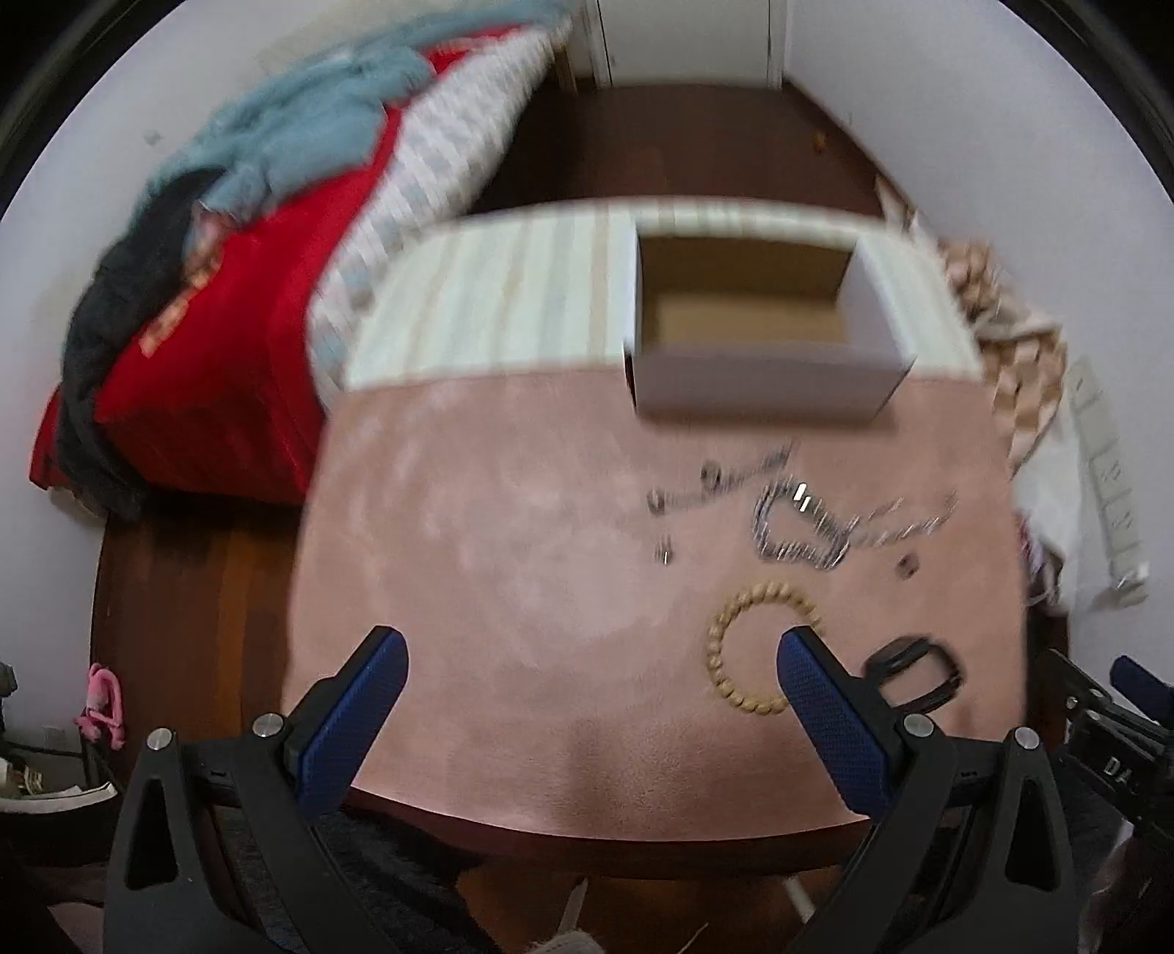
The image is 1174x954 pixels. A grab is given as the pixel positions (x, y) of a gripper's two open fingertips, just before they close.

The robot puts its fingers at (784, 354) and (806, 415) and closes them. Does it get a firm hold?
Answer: Yes

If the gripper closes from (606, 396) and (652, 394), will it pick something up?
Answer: No

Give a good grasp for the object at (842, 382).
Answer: [[607, 310], [660, 308]]

